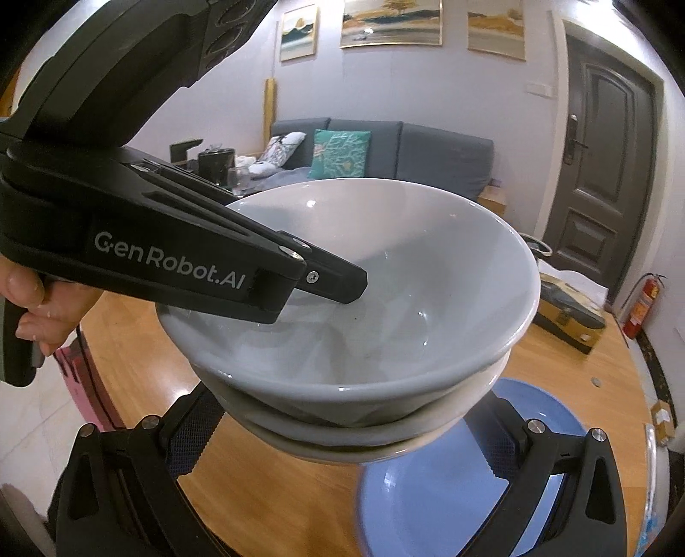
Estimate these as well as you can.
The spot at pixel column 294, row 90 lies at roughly 1.77 meters from the camera.
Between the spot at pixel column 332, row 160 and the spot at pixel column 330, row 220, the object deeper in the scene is the spot at pixel column 332, row 160.
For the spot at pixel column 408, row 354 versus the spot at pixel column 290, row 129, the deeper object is the spot at pixel column 290, row 129.
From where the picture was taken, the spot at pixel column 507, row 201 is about 1.39 meters away.
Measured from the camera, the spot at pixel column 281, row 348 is 0.11 meters away.
